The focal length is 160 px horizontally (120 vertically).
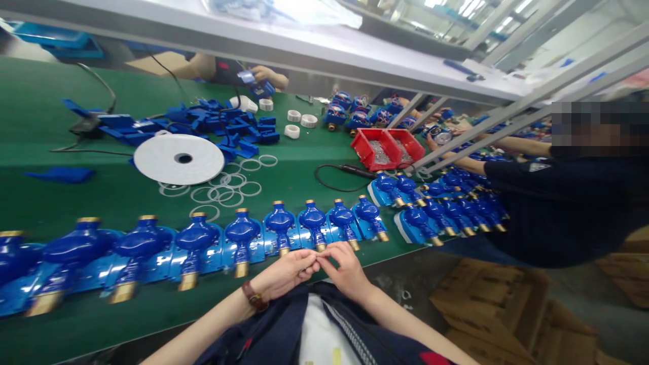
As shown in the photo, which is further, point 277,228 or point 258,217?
point 258,217

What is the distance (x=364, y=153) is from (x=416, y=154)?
0.299m

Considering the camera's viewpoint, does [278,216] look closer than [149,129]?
Yes

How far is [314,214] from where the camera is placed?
439 millimetres

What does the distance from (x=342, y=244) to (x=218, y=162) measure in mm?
483

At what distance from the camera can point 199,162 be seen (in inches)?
19.20

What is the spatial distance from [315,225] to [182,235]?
11.46 inches

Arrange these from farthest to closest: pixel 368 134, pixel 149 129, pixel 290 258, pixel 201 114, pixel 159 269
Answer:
pixel 368 134, pixel 201 114, pixel 149 129, pixel 159 269, pixel 290 258

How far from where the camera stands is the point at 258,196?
0.542 meters

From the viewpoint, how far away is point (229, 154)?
0.549 m

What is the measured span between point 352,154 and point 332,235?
1.738 feet

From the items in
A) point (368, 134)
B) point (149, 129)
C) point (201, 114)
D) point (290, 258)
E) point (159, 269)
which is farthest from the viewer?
point (368, 134)

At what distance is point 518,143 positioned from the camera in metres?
0.802

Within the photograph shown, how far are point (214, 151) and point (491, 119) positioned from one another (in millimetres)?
877

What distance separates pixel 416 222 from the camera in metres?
0.562

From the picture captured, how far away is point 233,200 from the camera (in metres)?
0.509

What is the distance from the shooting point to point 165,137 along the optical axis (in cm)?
47.0

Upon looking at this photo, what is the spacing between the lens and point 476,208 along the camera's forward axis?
67.5cm

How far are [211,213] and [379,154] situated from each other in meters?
0.731

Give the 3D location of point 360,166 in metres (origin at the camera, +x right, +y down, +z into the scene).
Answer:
(0.154, -0.109, 0.752)

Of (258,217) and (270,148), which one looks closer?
(258,217)

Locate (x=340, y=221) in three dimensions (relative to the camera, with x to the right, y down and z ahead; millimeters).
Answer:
(38, 147, 475)

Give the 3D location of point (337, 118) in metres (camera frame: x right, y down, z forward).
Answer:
(0.048, -0.441, 0.820)
